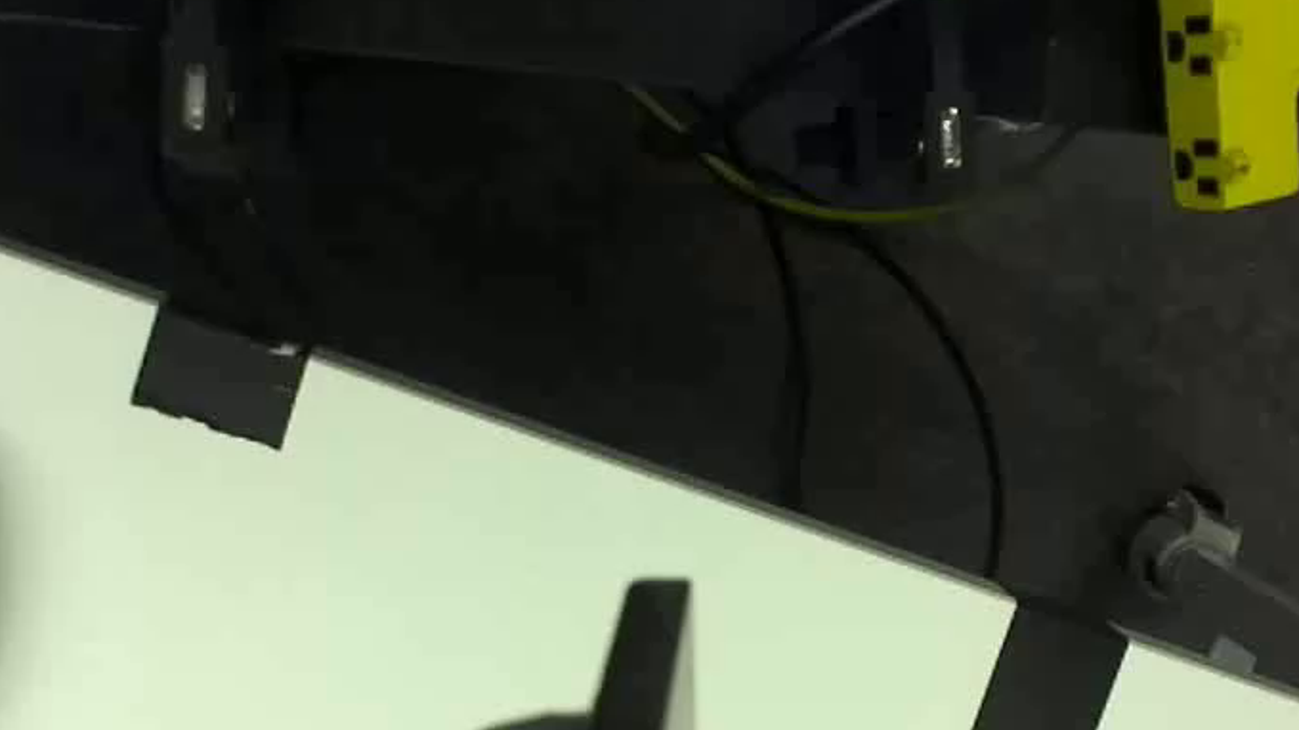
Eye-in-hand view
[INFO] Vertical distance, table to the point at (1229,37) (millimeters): 41
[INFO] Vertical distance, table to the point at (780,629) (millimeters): 0
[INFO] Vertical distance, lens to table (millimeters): 487
